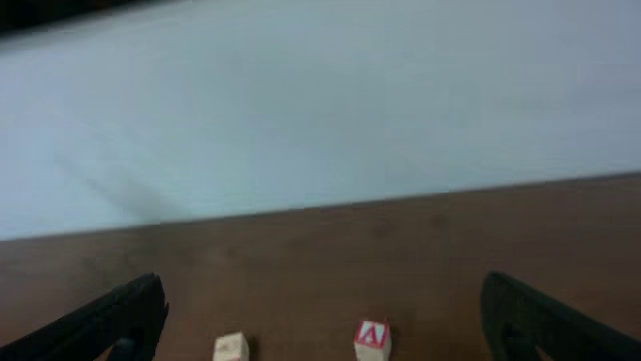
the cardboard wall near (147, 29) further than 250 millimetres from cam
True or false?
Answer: Not found.
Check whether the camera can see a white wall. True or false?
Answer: True.
